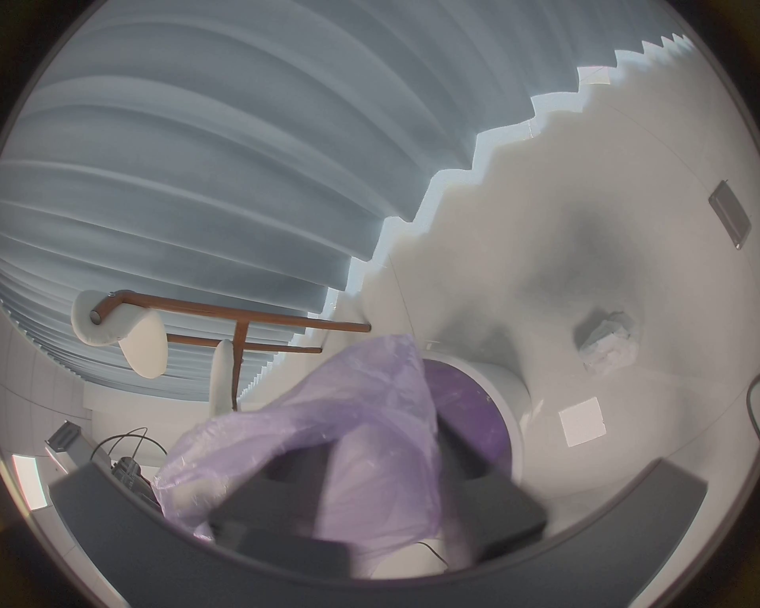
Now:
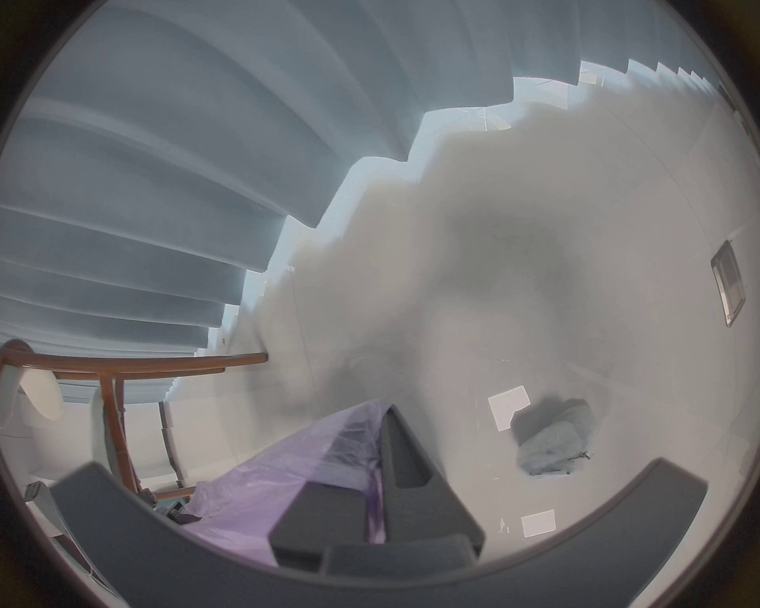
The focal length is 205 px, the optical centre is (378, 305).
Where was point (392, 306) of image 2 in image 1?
[475, 266]
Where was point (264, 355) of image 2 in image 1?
[367, 325]
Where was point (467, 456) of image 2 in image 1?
[542, 369]
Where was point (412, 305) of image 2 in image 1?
[489, 262]
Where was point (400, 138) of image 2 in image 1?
[465, 154]
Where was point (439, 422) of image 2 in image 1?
[518, 342]
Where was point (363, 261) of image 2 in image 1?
[450, 241]
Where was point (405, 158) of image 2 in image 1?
[470, 167]
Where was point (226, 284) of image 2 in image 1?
[335, 272]
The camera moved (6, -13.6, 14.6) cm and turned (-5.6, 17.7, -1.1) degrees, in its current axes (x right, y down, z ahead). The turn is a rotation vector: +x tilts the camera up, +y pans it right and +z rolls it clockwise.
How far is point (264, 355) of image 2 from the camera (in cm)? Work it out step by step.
In image 1: (367, 325)
Lens distortion: too large to triangulate
Depth ≈ 49.6 cm
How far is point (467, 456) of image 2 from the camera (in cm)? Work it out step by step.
In image 1: (542, 369)
Lens distortion: too large to triangulate
Depth ≈ 24.7 cm
